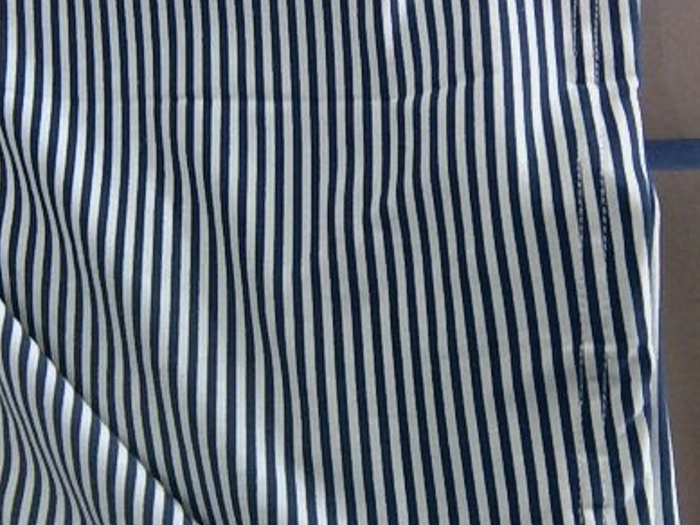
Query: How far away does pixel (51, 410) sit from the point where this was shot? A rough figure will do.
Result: Close to 11 inches.
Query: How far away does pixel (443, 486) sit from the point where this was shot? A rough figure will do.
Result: Close to 10 inches.
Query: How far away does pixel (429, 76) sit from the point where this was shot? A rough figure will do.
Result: Close to 11 inches.
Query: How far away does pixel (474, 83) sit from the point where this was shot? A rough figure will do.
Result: Close to 11 inches.
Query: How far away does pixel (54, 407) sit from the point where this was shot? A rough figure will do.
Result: Close to 11 inches.
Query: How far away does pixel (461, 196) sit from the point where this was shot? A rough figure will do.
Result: Close to 10 inches.
